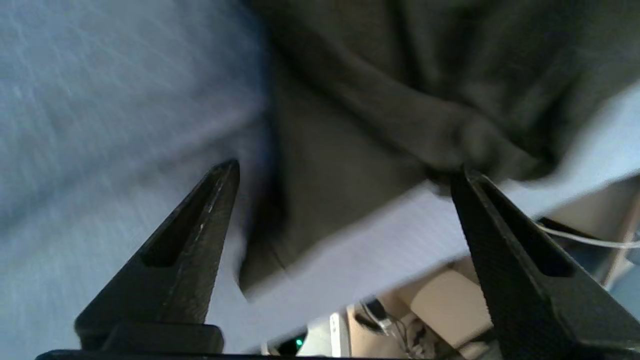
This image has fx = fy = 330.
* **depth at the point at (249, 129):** 14.6 cm
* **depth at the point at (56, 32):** 9.9 cm
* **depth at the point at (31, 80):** 9.9 cm
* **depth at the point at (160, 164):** 13.0 cm
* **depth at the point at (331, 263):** 23.1 cm
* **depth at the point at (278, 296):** 21.7 cm
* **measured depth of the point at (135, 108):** 11.6 cm
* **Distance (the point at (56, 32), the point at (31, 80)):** 1.7 cm
